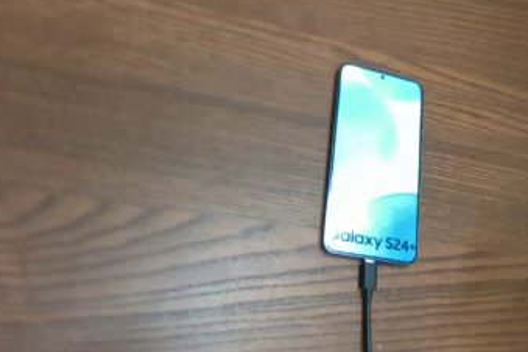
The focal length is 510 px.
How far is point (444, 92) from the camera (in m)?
0.446
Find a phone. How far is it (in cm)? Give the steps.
Pixel: (373, 192)
Opposite edges: (330, 160), (419, 167)
Apparent size = √((419 − 330)² + (167 − 160)²) = 89 px
Real size ≈ 7.3 cm
Distance = focal length × real size / apparent size = 510 × 7.3 / 89 = 41.8 cm
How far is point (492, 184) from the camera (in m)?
0.437
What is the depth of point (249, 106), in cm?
38.1
